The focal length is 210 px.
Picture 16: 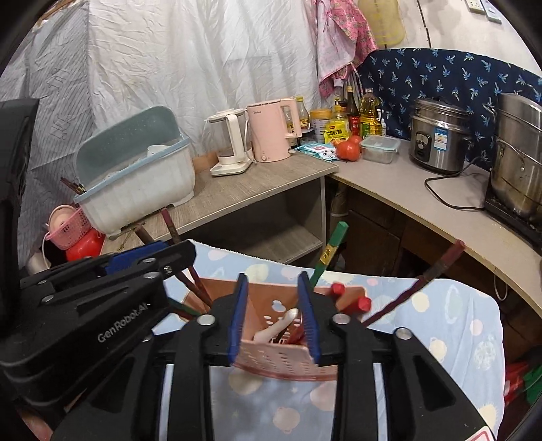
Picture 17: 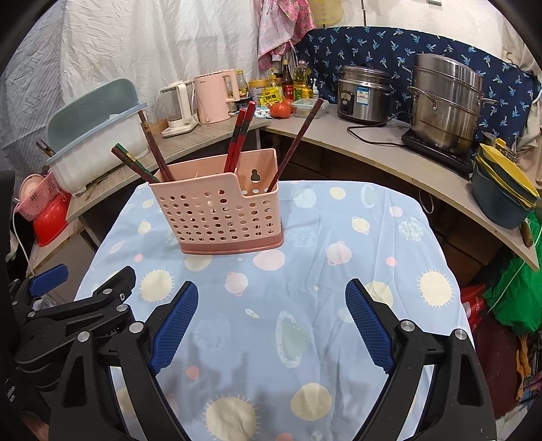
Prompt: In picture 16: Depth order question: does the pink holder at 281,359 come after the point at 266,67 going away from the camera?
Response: No.

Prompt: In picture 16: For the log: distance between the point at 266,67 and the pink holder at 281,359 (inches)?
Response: The 3D distance between the point at 266,67 and the pink holder at 281,359 comes to 40 inches.

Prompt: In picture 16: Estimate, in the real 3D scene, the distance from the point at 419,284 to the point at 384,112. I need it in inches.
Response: The segment joining the point at 419,284 and the point at 384,112 has a length of 48 inches.

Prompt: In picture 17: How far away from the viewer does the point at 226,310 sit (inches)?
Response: Looking through the camera, the point at 226,310 is about 11 inches away.

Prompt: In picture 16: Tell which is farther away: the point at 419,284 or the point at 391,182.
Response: Measured from the camera, the farther of the point at 419,284 and the point at 391,182 is the point at 391,182.

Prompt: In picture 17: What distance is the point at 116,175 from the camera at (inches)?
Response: The point at 116,175 appears at a camera distance of 21 inches.

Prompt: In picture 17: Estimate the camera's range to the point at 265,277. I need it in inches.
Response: The point at 265,277 sits 12 inches from the camera.

